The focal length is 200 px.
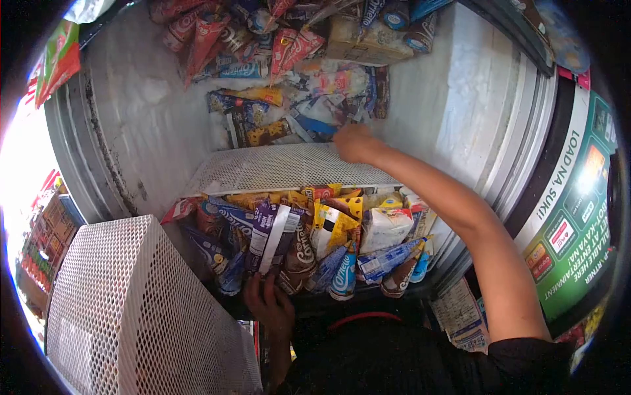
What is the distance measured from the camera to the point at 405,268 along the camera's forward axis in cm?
32.4

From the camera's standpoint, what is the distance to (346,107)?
0.640 meters

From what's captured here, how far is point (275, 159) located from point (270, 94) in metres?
0.209

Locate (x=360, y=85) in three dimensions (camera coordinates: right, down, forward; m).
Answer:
(0.141, -0.353, 0.541)

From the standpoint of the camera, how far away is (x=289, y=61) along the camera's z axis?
362mm

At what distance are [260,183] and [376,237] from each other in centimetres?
22.6

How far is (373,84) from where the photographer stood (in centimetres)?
49.4

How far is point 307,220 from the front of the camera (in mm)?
308

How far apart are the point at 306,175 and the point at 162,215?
0.926 ft

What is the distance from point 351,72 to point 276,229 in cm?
51.7

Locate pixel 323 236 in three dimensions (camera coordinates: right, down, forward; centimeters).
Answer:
(1.3, 5.4, 30.2)

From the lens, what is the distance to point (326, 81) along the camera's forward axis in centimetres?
52.7

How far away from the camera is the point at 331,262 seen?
0.340 metres

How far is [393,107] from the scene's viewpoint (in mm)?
508

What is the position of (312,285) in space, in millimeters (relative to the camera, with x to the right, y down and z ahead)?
(-6, 167, 373)

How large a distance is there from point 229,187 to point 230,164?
0.325 ft

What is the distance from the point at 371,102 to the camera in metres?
0.511

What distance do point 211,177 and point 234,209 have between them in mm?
128
